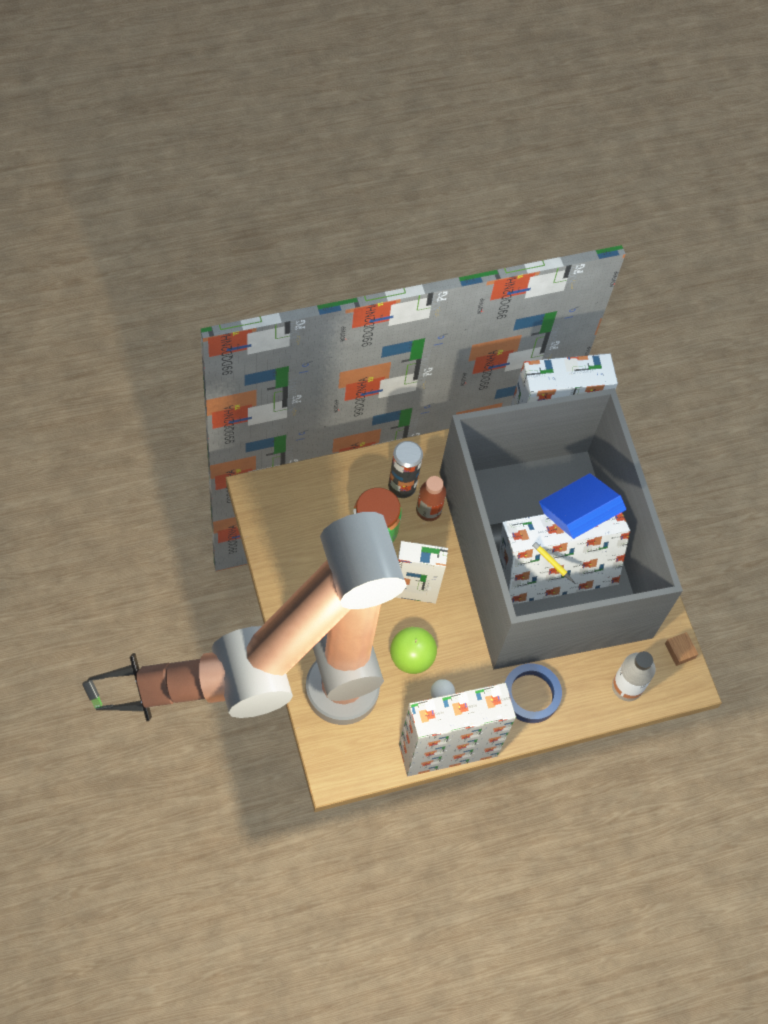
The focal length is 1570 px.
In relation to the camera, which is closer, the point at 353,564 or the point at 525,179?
the point at 353,564

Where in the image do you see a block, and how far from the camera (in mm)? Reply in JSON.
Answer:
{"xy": [681, 649], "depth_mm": 2802}

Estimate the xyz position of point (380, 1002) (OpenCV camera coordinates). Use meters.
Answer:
(-0.007, 0.985, 3.155)

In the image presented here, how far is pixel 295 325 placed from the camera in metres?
2.70

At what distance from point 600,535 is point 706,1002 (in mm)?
1107

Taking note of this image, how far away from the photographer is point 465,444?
8.946 ft

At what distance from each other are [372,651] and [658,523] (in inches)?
21.30

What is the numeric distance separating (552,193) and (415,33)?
2.052 feet

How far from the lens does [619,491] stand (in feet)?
9.32

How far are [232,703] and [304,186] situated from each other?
2.04m

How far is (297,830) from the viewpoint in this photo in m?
3.29

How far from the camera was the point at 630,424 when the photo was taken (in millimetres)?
3785

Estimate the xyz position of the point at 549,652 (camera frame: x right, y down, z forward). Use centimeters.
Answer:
(29.2, 24.8, 276.8)

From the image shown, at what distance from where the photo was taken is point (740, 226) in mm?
4069

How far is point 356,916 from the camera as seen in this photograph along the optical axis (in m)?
3.23

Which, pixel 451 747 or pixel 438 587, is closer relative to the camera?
pixel 451 747

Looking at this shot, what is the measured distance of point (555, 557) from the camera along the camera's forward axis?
107.94 inches
